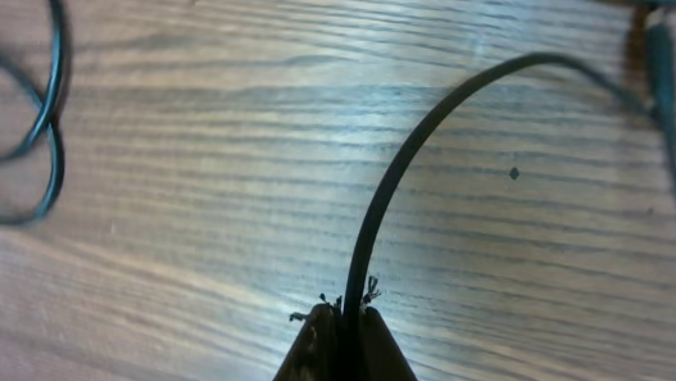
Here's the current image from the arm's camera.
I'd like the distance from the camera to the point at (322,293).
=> 0.212 m
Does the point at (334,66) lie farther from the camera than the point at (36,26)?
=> no
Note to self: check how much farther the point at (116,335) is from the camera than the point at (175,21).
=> 0.061 m
